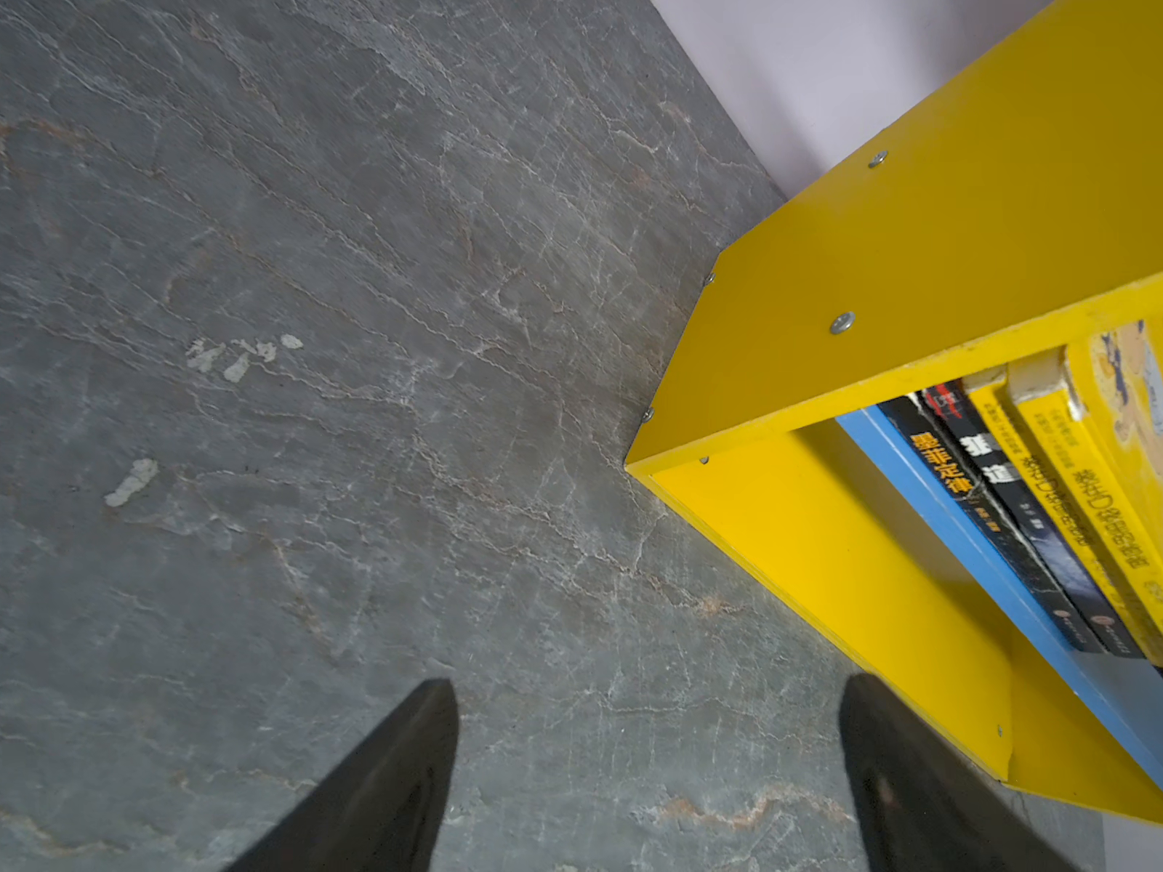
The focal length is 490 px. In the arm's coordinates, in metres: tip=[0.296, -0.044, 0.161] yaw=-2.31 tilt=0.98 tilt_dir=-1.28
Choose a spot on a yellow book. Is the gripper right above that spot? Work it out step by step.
Yellow book: pixel (1112, 397)
Going straight down, the gripper lands at: (414, 656)
Error right in the picture ≈ 0.174 m
Error up in the picture ≈ 0.083 m
Picture right, in the arm's axes = (cos(yaw), sin(yaw)) = (cos(-2.31), sin(-2.31)) = (-0.674, -0.739)
Picture up, in the arm's axes = (-sin(yaw), cos(yaw)) = (0.739, -0.674)
Move = error right × picture right + error up × picture up = 0.174 × (-0.674, -0.739) + 0.083 × (0.739, -0.674) = (-0.056, -0.185) m
Goal = tip + move = (0.296, -0.044) + (-0.056, -0.185) = (0.240, -0.229) m
Length of the move = √((-0.056)² + (-0.185)²) = 0.193 m
Lined up (within 0.02 m)? 0.193 ≥ 0.02, so no
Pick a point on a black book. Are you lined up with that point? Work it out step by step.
Black book: pixel (943, 455)
Going straight down, the gripper lands at: (414, 656)
Error right in the picture ≈ 0.148 m
Error up in the picture ≈ 0.070 m
Picture right, in the arm's axes = (cos(yaw), sin(yaw)) = (cos(-2.31), sin(-2.31)) = (-0.674, -0.739)
Picture up, in the arm's axes = (-sin(yaw), cos(yaw)) = (0.739, -0.674)
Move = error right × picture right + error up × picture up = 0.148 × (-0.674, -0.739) + 0.070 × (0.739, -0.674) = (-0.048, -0.157) m
Goal = tip + move = (0.296, -0.044) + (-0.048, -0.157) = (0.248, -0.201) m
Length of the move = √((-0.048)² + (-0.157)²) = 0.164 m
Lined up (within 0.02 m)? 0.164 ≥ 0.02, so no
